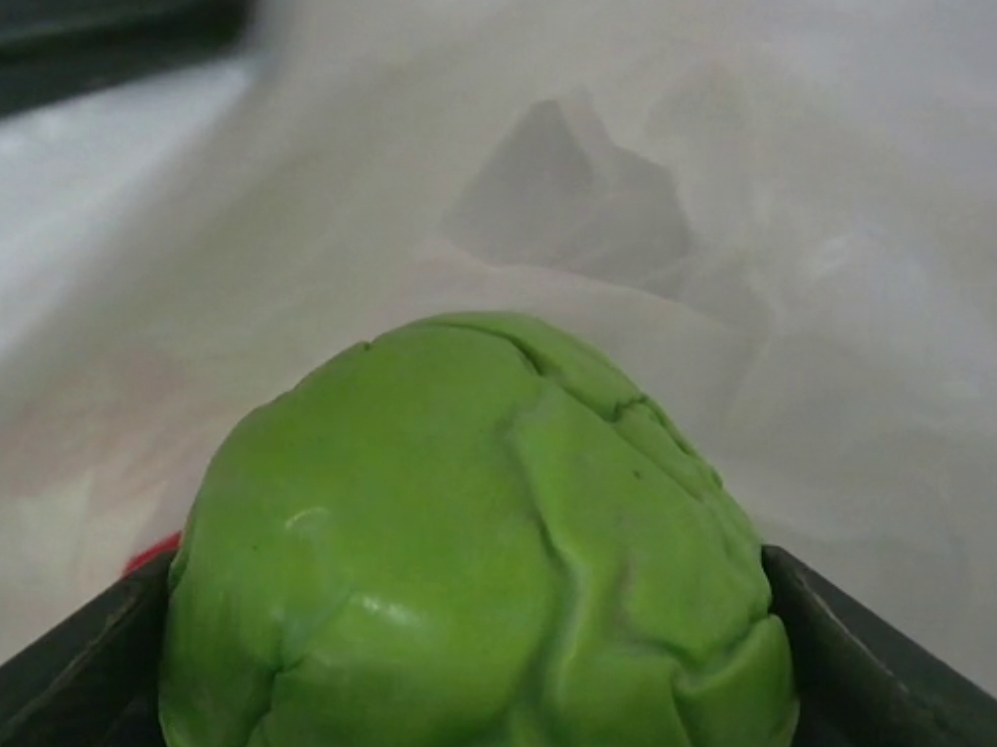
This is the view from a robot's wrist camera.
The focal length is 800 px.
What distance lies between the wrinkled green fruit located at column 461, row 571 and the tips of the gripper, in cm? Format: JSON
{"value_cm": 2.7}
